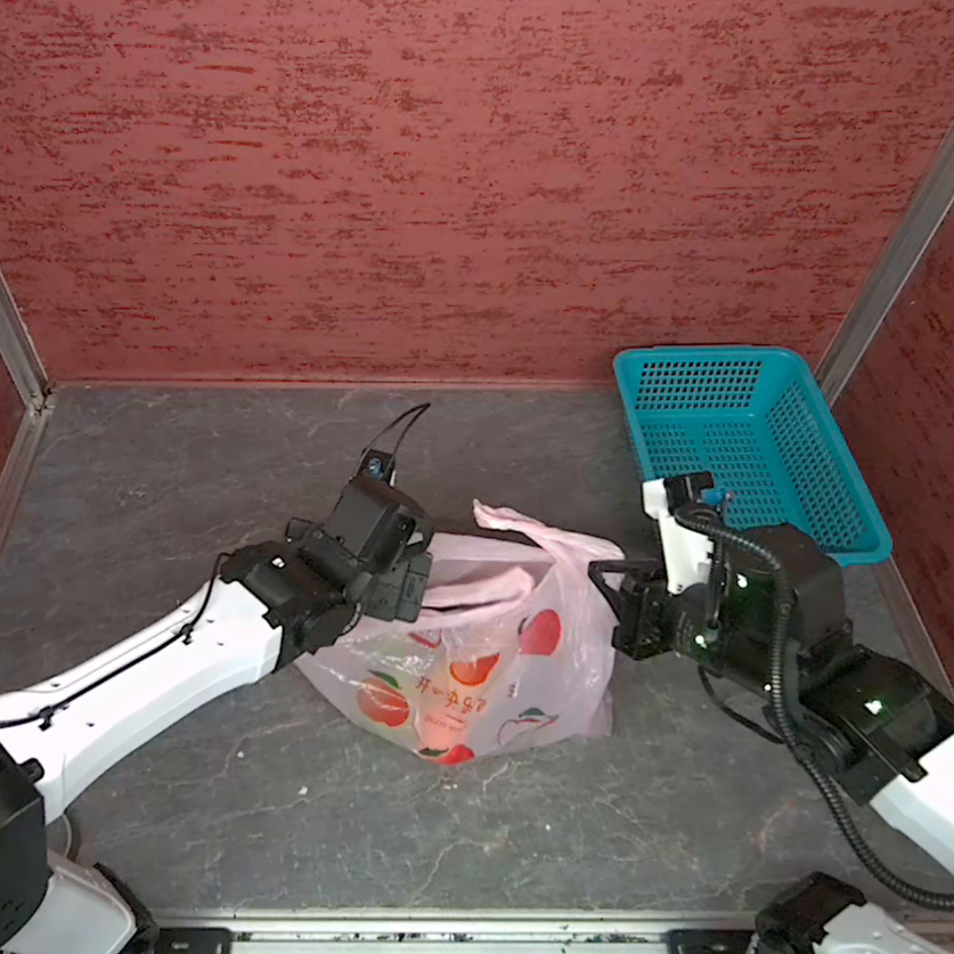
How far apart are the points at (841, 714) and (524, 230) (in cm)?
71.8
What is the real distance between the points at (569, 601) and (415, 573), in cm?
14.5
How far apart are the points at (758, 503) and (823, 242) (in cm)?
35.3
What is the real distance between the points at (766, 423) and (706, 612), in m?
0.653
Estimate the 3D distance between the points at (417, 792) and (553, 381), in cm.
66.3
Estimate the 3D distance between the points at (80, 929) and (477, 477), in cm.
72.6
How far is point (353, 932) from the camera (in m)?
0.787
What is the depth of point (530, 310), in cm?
116.1
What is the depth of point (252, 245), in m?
1.075
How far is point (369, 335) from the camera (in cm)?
119.4
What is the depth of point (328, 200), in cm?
102.3
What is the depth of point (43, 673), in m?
0.946
